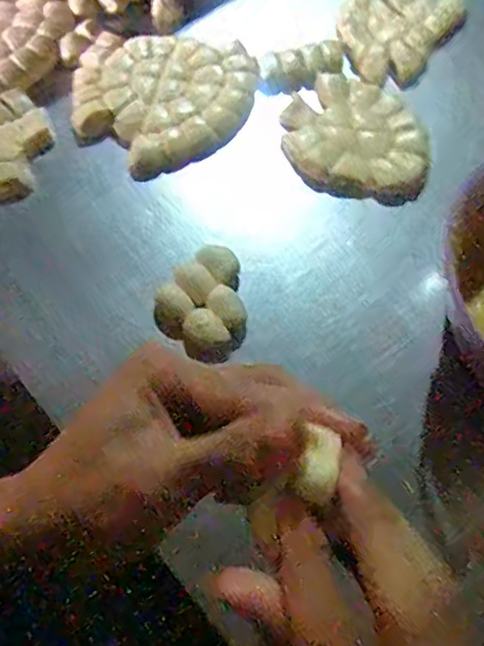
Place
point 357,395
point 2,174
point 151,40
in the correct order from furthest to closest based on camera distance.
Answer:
point 151,40, point 2,174, point 357,395

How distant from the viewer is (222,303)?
57.8cm

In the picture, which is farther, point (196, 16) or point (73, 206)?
point (196, 16)

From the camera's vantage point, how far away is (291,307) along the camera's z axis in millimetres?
591

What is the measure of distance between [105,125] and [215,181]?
14.7 cm

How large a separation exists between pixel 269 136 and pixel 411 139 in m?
0.164

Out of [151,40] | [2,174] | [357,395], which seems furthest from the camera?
[151,40]

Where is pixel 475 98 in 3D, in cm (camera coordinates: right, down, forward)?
(28.8, -27.6, 69.7)

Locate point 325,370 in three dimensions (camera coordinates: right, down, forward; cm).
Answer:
(8.4, 4.8, 56.4)

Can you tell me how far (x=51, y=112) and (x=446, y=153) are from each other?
47.5 centimetres

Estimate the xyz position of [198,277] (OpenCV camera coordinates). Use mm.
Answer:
(-45, -46, 576)

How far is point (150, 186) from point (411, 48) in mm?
375

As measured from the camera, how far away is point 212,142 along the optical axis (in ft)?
2.203

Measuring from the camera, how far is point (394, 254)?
0.597 metres

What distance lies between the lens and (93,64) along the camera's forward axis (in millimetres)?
677

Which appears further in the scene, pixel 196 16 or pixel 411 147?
pixel 196 16

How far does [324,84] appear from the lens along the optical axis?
2.279 feet

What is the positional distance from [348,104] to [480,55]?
0.184 meters

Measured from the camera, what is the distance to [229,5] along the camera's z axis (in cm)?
76.4

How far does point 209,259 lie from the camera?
583 millimetres

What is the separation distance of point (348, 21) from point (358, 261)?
0.351 m

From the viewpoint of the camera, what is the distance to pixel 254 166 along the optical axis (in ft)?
2.152
